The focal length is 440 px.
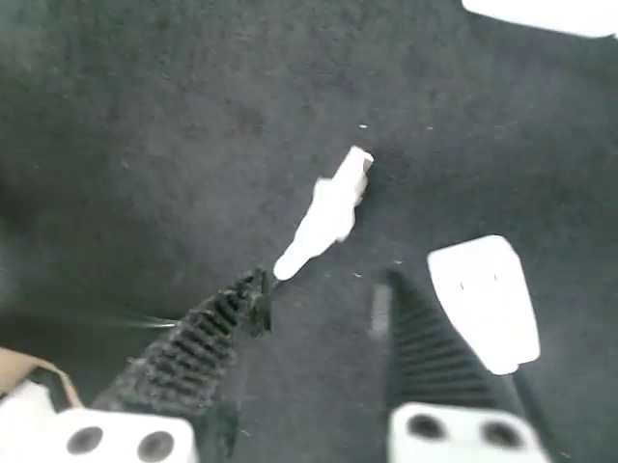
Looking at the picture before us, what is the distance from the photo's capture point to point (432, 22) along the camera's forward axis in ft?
0.514

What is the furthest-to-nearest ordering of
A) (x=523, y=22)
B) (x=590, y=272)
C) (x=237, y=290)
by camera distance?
1. (x=590, y=272)
2. (x=523, y=22)
3. (x=237, y=290)

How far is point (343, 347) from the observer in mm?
195

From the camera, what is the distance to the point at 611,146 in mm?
161

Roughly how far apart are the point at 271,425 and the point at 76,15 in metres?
0.195

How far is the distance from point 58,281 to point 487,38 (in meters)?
0.204

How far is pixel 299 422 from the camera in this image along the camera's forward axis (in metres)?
0.208

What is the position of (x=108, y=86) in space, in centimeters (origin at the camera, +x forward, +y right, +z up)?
(17.4, -7.7, 5.5)

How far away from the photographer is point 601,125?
0.160 m

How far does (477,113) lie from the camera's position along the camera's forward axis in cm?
16.3

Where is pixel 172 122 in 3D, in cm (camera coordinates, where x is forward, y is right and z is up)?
(17.6, -5.2, 4.1)

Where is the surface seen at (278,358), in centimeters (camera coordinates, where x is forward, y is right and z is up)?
(20.0, -1.1, -6.1)

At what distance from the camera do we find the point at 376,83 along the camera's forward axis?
0.538ft

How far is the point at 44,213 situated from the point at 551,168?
0.684 ft

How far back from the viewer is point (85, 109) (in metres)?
0.178

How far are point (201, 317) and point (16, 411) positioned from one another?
0.487 ft

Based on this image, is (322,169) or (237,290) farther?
(322,169)

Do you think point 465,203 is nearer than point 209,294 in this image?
Yes

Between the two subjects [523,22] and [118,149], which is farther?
[118,149]

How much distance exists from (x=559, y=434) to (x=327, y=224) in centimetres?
14.3

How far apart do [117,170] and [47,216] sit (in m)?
0.040

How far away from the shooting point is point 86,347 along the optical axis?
20.9cm

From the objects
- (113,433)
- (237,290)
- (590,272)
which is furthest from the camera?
(590,272)
